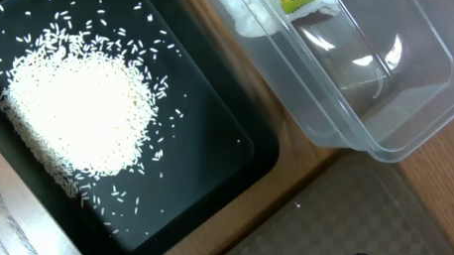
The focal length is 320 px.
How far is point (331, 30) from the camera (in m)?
0.32
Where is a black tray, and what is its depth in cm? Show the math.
Location: (222, 151)
Endpoints: (4, 155), (184, 10)
Size in pixels = √((184 - 4)² + (155 - 10)²) = 231 px
Real size ≈ 20.4 cm
Depth = focal length × real size / size in pixels = 320 × 20.4 / 231 = 28.3 cm
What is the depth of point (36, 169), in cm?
28.3
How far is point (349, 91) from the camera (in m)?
0.32
